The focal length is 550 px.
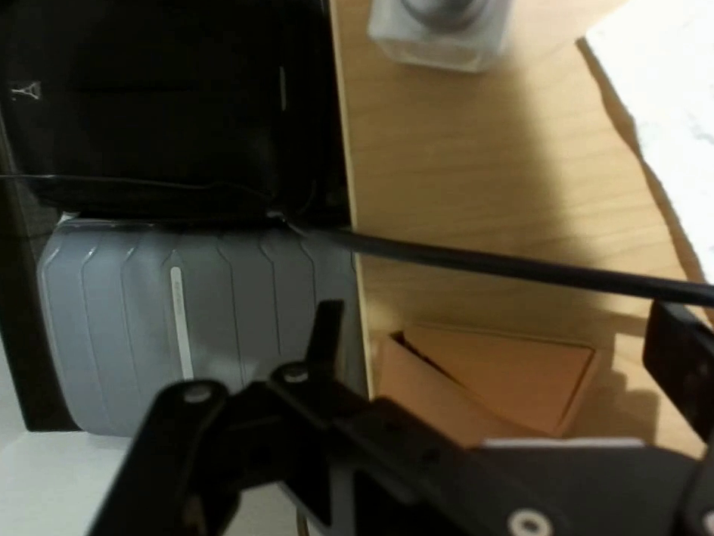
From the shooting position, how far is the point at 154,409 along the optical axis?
10.6 cm

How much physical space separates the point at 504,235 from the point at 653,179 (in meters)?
0.049

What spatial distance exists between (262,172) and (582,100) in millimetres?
595

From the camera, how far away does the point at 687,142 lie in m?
0.162

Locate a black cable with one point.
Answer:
(552, 272)

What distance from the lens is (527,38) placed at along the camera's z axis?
16.3 centimetres

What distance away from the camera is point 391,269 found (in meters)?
0.188

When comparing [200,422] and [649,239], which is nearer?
[200,422]

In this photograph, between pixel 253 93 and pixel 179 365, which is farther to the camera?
pixel 179 365

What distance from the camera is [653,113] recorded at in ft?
0.528

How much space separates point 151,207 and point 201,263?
0.327 ft

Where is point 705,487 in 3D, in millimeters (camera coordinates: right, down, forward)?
(47, 30, 72)

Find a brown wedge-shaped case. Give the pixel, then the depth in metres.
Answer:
(513, 372), 0.165 metres

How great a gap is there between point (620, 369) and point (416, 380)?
0.243ft

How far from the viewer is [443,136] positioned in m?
0.174

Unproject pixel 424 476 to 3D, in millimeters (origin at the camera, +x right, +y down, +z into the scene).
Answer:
(10, 30, 80)

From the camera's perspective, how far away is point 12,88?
0.773 metres

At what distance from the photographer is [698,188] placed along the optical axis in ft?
0.539

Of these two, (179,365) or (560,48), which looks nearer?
(560,48)
